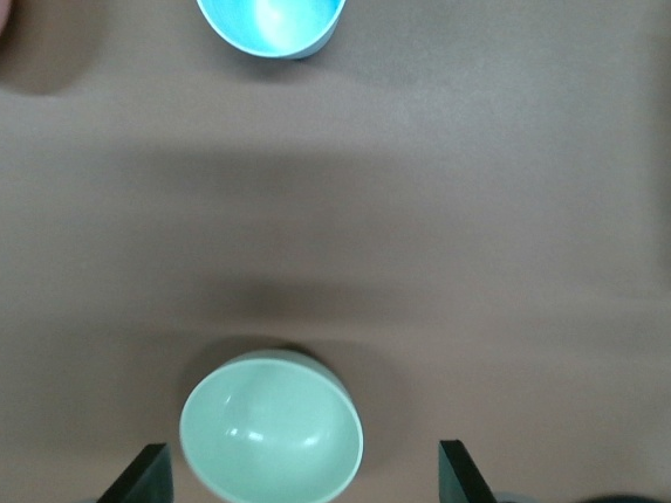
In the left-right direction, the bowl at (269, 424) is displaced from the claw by 0.043m left.
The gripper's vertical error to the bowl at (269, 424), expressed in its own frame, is 0.084m down.
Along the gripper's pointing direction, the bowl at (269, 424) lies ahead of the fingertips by 0.208m.
